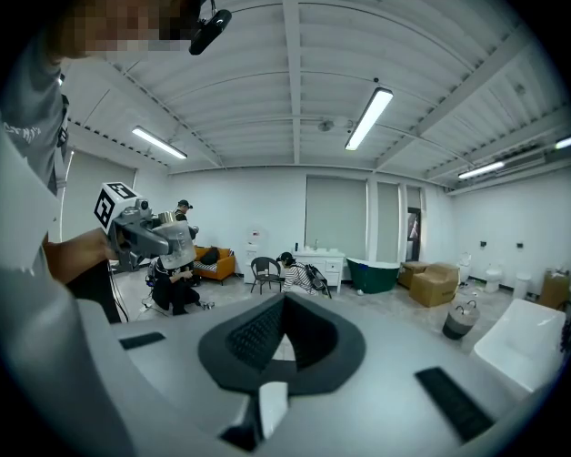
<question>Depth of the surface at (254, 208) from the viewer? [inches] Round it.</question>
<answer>I'd estimate 123 inches.</answer>
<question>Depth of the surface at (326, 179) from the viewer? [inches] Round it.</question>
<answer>I'd estimate 123 inches.</answer>
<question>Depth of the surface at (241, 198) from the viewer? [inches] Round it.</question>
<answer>I'd estimate 124 inches.</answer>
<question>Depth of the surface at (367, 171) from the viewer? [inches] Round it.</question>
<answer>I'd estimate 116 inches.</answer>
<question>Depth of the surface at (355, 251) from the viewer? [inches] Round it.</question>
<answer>I'd estimate 121 inches.</answer>
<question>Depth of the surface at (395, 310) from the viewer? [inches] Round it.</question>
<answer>I'd estimate 65 inches.</answer>
